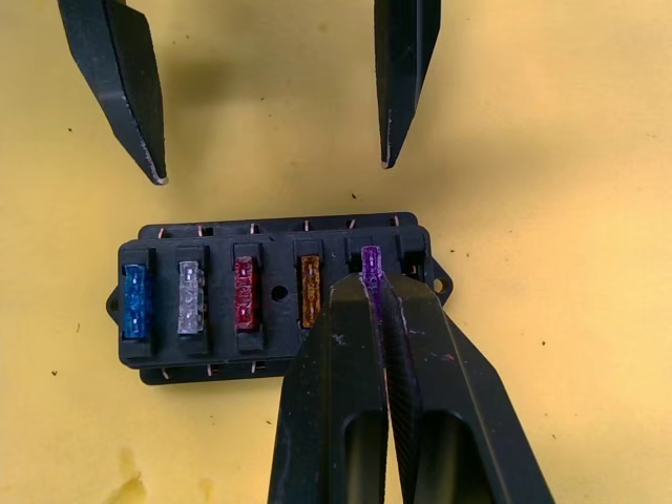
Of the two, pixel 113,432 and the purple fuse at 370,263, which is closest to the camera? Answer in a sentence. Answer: The closer one is the purple fuse at 370,263.
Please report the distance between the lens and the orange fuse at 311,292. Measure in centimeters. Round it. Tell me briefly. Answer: Close to 12 cm.
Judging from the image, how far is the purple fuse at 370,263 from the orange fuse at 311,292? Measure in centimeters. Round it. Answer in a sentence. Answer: I'd say 2 cm.
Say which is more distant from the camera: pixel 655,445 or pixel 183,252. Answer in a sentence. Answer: Pixel 655,445 is the more distant one.
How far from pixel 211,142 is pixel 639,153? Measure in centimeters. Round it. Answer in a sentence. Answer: That's roughly 17 cm.
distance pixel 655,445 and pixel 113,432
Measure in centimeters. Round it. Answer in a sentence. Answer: The distance is about 19 cm.
